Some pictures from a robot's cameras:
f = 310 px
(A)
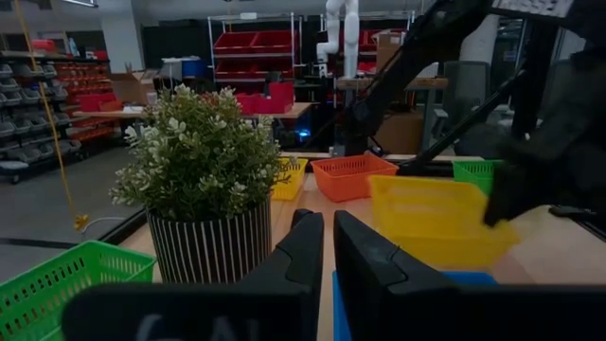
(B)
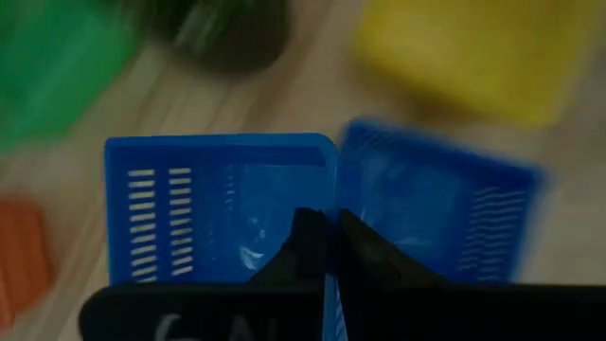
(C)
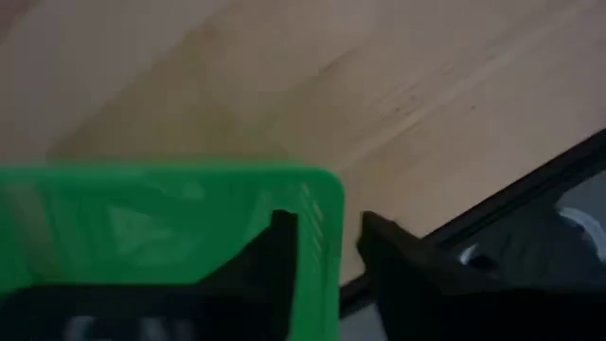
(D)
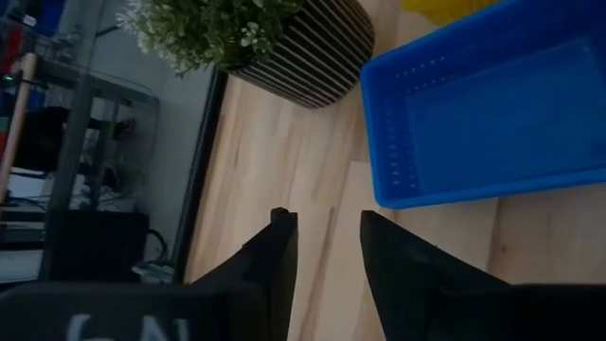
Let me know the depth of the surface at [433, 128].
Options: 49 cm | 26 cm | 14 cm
26 cm
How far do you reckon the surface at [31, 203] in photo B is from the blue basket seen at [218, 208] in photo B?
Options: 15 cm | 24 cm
24 cm
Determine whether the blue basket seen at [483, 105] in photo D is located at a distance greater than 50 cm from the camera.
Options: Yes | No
No
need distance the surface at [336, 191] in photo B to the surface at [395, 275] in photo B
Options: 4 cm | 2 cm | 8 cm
4 cm
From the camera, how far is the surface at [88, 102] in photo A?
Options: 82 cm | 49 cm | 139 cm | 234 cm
234 cm
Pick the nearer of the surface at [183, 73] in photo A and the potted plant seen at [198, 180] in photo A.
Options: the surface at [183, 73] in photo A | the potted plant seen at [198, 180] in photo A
the potted plant seen at [198, 180] in photo A
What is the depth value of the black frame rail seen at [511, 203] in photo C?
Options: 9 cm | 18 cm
18 cm
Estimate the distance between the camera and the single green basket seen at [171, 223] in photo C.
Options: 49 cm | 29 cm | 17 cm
17 cm
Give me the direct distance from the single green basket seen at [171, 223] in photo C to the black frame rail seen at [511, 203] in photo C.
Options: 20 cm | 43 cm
20 cm
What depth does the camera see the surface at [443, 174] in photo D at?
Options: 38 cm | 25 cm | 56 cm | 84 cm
25 cm
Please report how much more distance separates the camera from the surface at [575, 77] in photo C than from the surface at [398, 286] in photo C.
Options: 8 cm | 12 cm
8 cm
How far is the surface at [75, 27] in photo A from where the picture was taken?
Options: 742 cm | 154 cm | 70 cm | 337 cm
337 cm
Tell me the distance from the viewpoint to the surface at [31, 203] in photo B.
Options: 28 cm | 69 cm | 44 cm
28 cm
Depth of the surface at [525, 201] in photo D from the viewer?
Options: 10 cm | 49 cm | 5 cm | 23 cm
23 cm
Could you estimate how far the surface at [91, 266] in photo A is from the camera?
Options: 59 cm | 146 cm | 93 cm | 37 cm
37 cm
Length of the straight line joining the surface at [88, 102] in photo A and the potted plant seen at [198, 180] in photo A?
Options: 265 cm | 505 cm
265 cm
